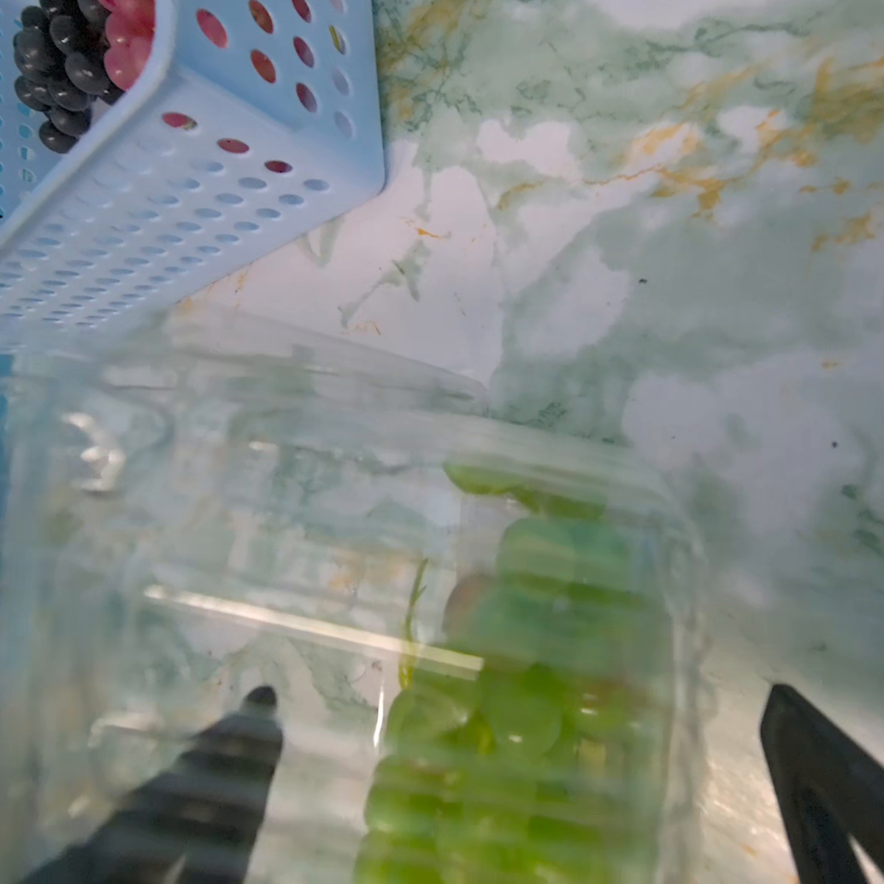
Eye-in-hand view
**Question:** My fingers vs the container located at (350, 652): how far apart, left to right? A rough figure will do. Don't use digits.
**Answer:** Left: six centimetres

**Question:** How far must the end effector travel sideways and vertically to aim directly at the basket located at (35, 247)? A rough figure will do. Don't use digits.
**Answer:** Left: nineteen centimetres and up: six centimetres

